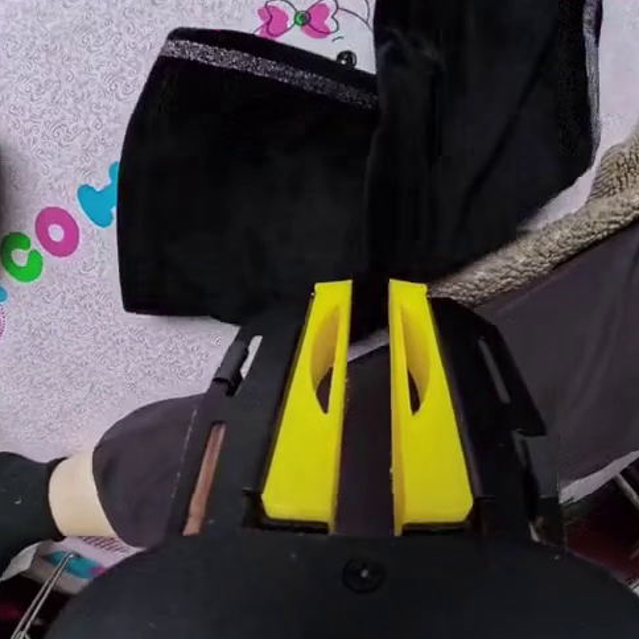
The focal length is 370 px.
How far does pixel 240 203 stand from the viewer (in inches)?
8.58

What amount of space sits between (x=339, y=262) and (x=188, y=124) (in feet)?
0.41

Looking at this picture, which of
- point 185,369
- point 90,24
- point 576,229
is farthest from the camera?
point 185,369

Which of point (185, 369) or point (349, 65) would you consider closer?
point (349, 65)

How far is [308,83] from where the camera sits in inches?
7.20

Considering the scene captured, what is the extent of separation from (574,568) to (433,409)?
0.148ft

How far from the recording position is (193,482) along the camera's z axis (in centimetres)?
7.0

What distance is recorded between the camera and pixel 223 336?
27.1 centimetres

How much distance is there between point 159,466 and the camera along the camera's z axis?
0.25 meters

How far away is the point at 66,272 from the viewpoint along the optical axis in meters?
0.23

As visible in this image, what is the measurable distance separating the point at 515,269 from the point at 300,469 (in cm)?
22.0

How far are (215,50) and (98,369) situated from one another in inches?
9.75

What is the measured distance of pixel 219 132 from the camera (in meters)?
0.19

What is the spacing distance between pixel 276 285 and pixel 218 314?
47 millimetres

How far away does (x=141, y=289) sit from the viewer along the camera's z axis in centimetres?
23.9

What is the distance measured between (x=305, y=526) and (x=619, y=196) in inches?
12.13

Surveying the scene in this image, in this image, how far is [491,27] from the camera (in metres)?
0.17

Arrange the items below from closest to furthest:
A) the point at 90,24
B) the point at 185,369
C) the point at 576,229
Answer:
1. the point at 90,24
2. the point at 576,229
3. the point at 185,369

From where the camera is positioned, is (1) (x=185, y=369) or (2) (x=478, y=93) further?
(1) (x=185, y=369)

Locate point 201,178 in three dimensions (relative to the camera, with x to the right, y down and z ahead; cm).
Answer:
(-7.2, -8.3, 20.7)

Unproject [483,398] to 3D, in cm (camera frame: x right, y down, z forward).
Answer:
(3.8, 1.9, 8.1)

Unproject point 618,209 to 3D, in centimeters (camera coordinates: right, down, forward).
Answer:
(22.7, -8.1, 21.5)

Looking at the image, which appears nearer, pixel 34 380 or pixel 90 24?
pixel 90 24
